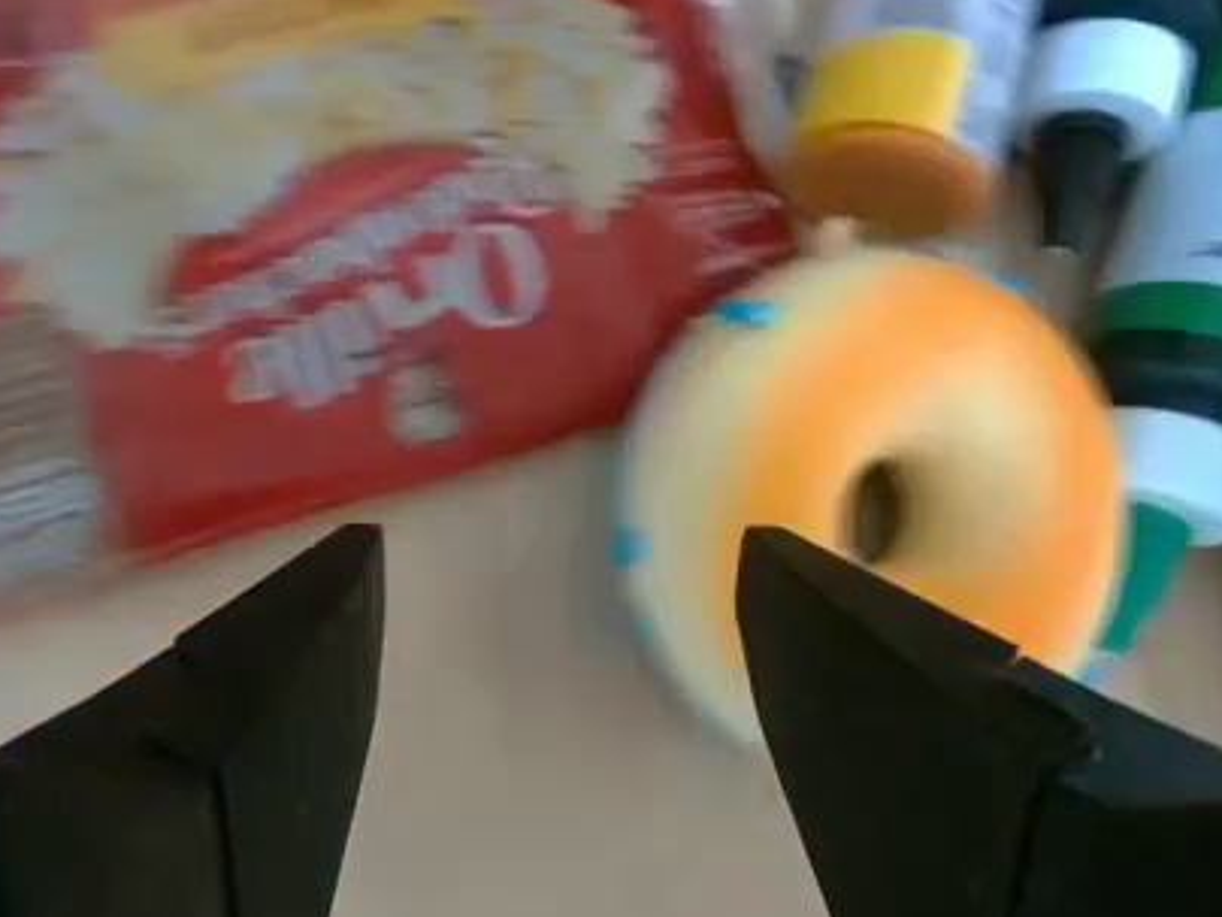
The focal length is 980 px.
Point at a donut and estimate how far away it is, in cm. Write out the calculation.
Location: (872, 361)
Edges: (614, 538), (1109, 426)
Size in pixels = sqrt((1109 - 614)**2 + (538 - 426)**2) = 508 px
Physical size ~ 8.3 cm
Depth = focal length * physical size / size in pixels = 980 * 8.3 / 508 = 16.0 cm
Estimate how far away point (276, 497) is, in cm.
16.1
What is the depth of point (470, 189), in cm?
17.2
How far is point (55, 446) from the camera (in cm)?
15.9
